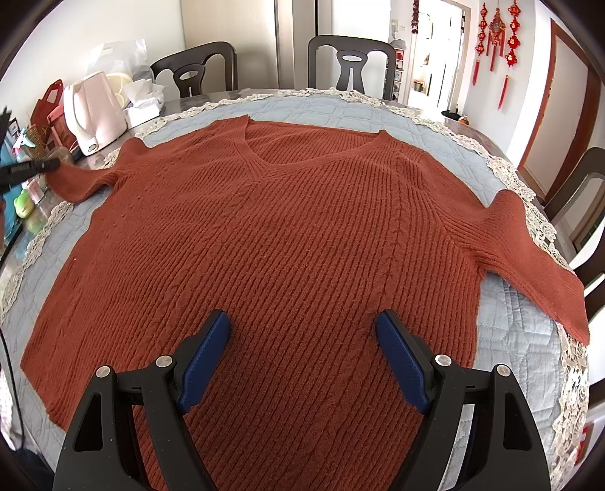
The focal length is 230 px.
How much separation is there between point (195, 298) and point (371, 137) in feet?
0.848

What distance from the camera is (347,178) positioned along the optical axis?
0.627ft

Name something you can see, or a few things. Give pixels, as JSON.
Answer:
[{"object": "gray quilted cloth", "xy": [518, 332]}]

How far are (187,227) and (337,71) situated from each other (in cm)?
115.2

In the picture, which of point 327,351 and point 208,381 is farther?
point 327,351

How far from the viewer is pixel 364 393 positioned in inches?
3.56

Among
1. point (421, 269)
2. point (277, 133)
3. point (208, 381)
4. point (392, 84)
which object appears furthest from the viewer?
point (392, 84)

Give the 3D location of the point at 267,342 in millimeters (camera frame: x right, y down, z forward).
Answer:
(-15, 42, 106)

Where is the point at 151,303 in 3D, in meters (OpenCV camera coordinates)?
(-0.089, 0.029, 0.117)

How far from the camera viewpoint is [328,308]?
11.5cm

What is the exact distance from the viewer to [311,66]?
0.806 meters

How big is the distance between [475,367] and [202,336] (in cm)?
14.7

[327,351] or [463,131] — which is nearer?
[327,351]

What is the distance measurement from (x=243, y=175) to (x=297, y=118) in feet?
0.568

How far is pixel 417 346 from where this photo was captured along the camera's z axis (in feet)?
0.259

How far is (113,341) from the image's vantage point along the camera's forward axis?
10.1cm

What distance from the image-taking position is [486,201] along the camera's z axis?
0.189 metres

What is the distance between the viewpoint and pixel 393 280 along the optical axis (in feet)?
0.410
